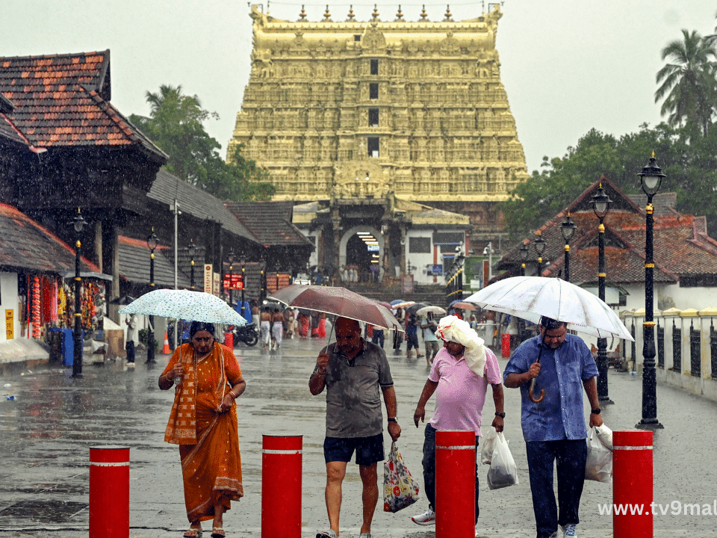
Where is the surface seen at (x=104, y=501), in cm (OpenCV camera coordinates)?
(-158, 144, 708)

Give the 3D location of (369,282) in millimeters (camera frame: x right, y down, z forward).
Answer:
(755, 962, 79060)

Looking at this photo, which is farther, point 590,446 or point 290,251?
point 290,251

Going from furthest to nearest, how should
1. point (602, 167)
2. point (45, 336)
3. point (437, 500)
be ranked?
point (602, 167)
point (45, 336)
point (437, 500)

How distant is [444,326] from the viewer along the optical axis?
28.1 ft

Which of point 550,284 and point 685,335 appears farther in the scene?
point 685,335

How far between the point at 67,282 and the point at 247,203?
35.1 meters

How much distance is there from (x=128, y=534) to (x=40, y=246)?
25661 millimetres

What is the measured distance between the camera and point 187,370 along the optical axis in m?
8.24

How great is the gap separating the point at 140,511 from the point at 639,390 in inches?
658

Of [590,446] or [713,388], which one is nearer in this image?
[590,446]

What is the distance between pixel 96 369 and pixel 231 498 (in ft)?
72.6

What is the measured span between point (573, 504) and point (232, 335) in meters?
30.2

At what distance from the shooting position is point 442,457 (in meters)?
7.25

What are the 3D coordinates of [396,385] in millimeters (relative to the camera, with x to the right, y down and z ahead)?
(836, 2523, 24663)

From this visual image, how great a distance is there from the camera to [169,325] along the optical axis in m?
39.3

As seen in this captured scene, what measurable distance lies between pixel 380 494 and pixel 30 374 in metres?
18.3

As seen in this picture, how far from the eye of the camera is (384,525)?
9006mm

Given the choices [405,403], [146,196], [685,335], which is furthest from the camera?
[146,196]

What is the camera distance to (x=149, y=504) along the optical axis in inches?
383

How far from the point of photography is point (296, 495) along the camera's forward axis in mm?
7420

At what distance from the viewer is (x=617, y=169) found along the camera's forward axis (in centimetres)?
7234

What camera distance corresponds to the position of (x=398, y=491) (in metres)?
8.32
